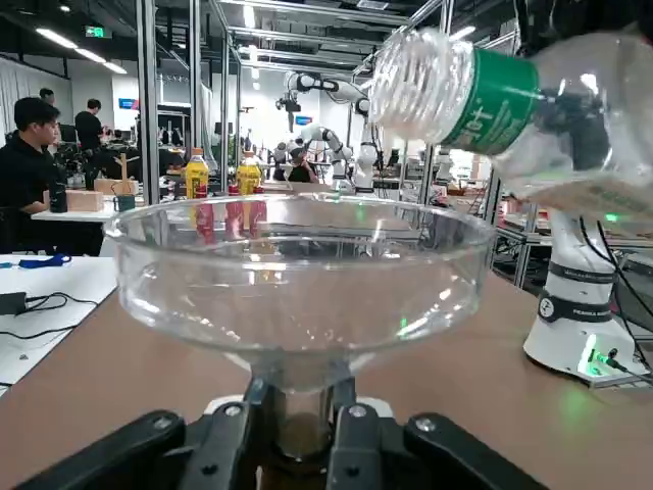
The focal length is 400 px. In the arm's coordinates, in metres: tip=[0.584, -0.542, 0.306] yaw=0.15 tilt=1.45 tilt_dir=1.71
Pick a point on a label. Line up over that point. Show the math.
Label: at (504, 94)
Spot straight below the gripper: below the image
Error right in the image ≈ 0.089 m
Error up in the image ≈ 0.072 m
Image right, in the arm's axes = (cos(yaw), sin(yaw)) = (cos(0.15), sin(0.15)) = (0.989, 0.149)
Image up, in the arm's axes = (-sin(yaw), cos(yaw)) = (-0.149, 0.989)
Move = error right * image right + error up * image up = 0.089 * (0.989, 0.149) + 0.072 * (-0.149, 0.989) = (0.077, 0.084) m
Target = tip + move = (0.584, -0.542) + (0.077, 0.084) = (0.661, -0.458) m
Length of the move = sqrt(0.077^2 + 0.084^2) = 0.114 m
Lined up before moving (within 0.02 m)? 0.114 >= 0.02, so no
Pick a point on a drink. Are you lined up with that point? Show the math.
Drink: at (561, 116)
Spot straight below the gripper: below the image
Error right in the image ≈ 0.119 m
Error up in the image ≈ 0.072 m
Image right, in the arm's axes = (cos(yaw), sin(yaw)) = (cos(0.15), sin(0.15)) = (0.989, 0.149)
Image up, in the arm's axes = (-sin(yaw), cos(yaw)) = (-0.149, 0.989)
Move = error right * image right + error up * image up = 0.119 * (0.989, 0.149) + 0.072 * (-0.149, 0.989) = (0.107, 0.089) m
Target = tip + move = (0.584, -0.542) + (0.107, 0.089) = (0.691, -0.453) m
Length of the move = sqrt(0.107^2 + 0.089^2) = 0.139 m
Lined up (within 0.02 m)? 0.139 >= 0.02, so no
